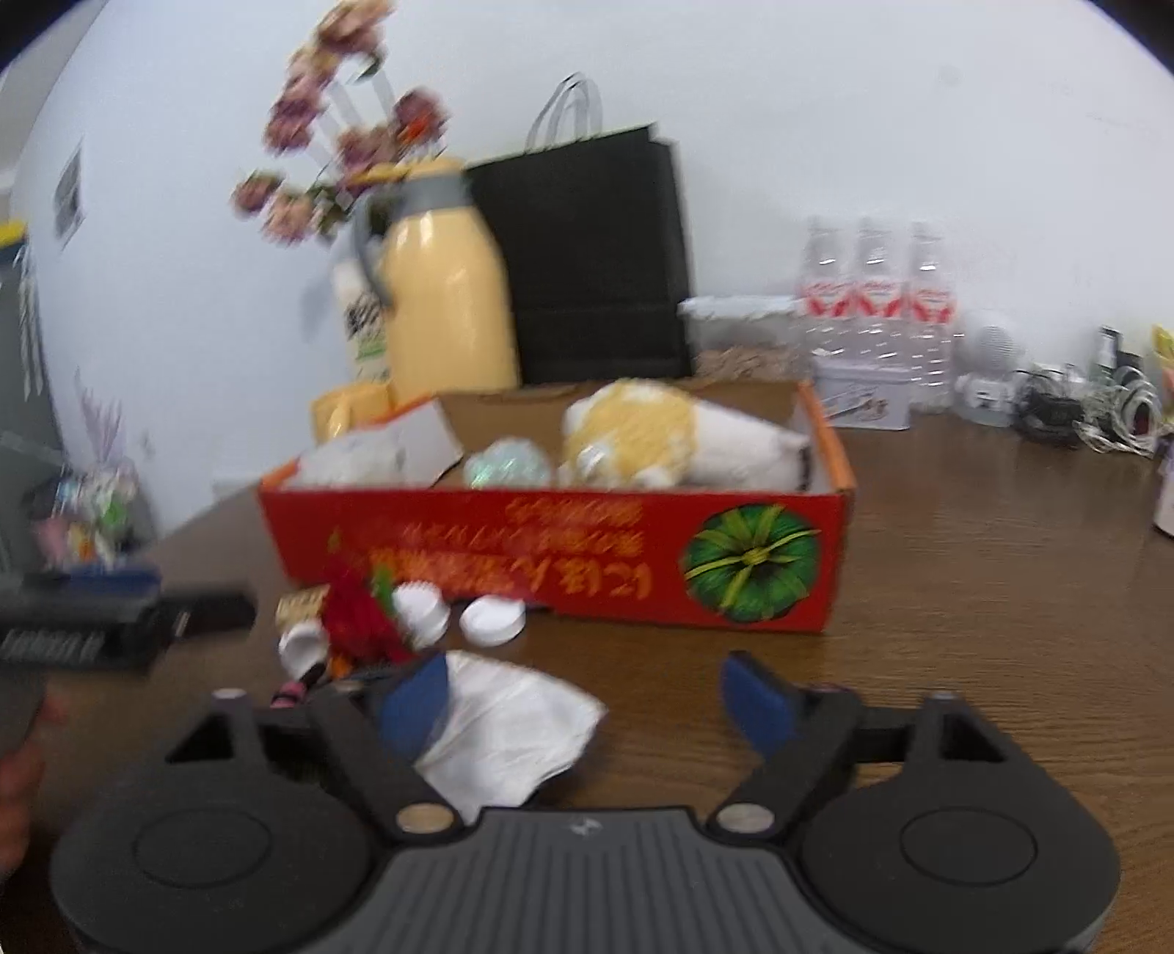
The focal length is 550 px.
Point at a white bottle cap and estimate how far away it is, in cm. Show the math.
Location: (491, 621)
Opposite edges: (460, 621), (524, 621)
Apparent size = 524 - 460 = 64 px
Real size: about 3.2 cm
Depth = focal length * real size / apparent size = 550 * 3.2 / 64 = 27.5 cm
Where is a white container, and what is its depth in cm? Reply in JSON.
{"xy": [862, 395], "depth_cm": 49.1}
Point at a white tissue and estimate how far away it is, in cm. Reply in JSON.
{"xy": [519, 726], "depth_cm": 15.5}
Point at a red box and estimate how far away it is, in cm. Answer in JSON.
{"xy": [698, 558], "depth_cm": 23.2}
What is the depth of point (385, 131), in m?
0.469
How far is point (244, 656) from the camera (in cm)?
26.0
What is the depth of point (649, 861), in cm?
4.9
